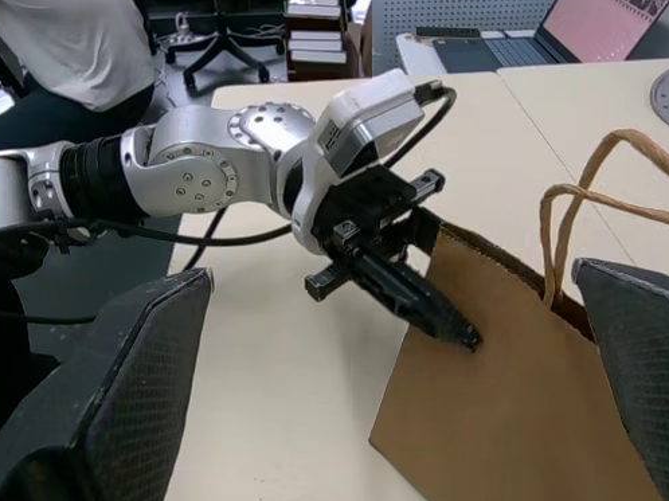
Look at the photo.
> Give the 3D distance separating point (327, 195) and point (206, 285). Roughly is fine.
Estimated: 19 cm.
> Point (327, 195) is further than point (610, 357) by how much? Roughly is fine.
Around 19 cm, I think.
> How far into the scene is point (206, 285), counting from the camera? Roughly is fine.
Point (206, 285) sits about 10 cm away.
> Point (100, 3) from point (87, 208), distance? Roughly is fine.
Around 95 cm.
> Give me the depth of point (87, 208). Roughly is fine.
About 33 cm.
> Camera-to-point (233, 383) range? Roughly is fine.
Point (233, 383) sits about 36 cm away.
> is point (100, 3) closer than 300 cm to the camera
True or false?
True
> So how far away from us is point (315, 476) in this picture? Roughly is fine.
It's about 32 cm away.
